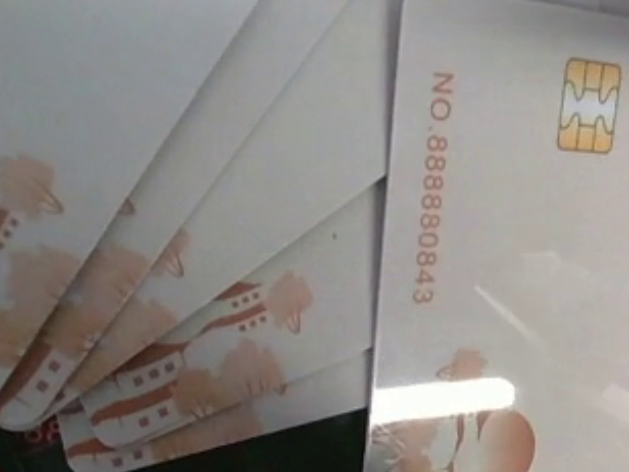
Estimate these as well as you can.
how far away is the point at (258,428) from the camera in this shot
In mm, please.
92 mm

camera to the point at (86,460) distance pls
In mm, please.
86 mm

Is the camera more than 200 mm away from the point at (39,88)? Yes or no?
no

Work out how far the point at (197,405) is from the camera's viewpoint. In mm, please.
89 mm

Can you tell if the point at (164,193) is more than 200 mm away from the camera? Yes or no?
no

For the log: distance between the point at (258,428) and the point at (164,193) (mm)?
29 mm

